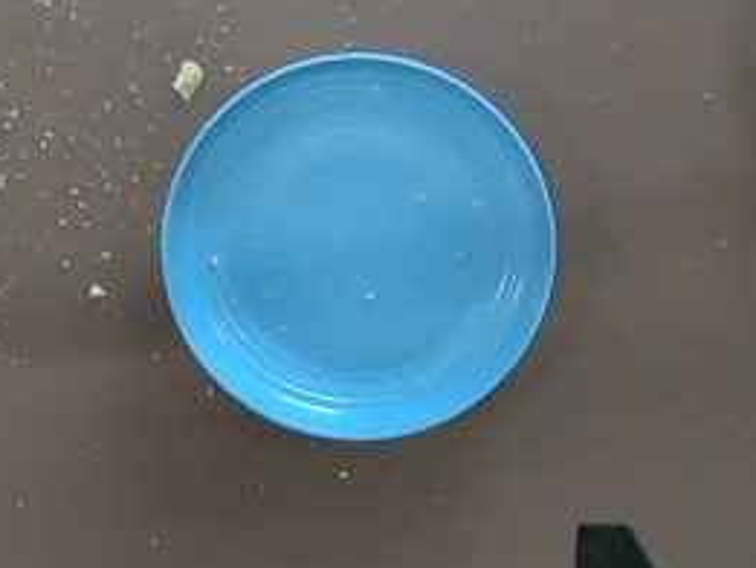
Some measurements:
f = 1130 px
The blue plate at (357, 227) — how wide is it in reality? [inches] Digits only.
7.8
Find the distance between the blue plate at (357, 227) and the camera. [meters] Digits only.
0.582
